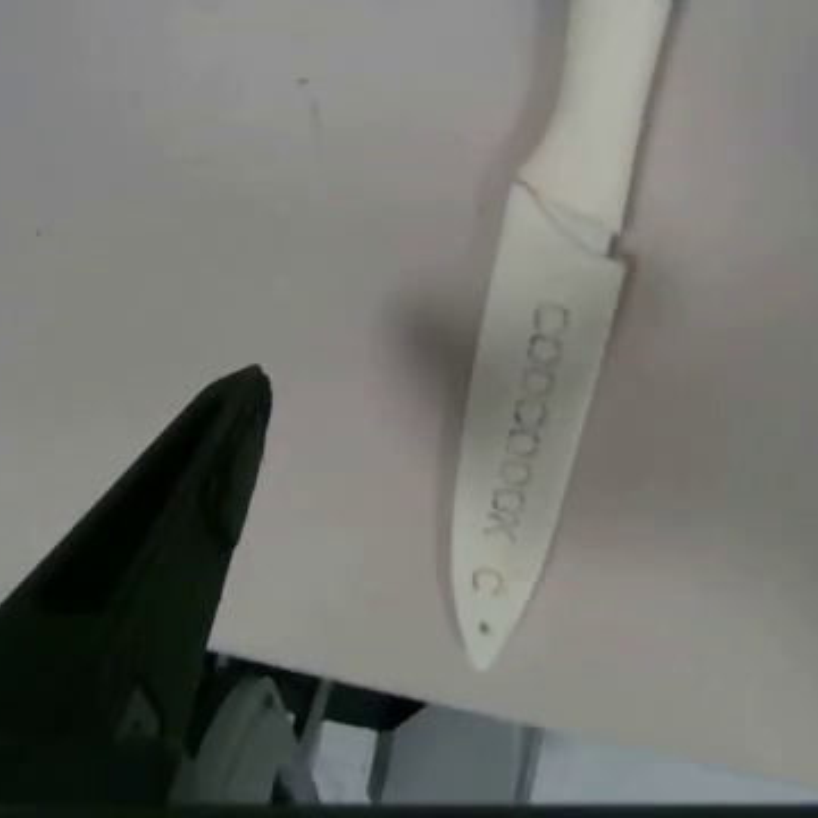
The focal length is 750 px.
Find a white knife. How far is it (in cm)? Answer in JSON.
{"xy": [557, 269], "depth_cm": 14.6}
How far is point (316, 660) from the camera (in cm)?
18.5
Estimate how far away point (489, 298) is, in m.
0.147
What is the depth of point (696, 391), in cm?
15.7
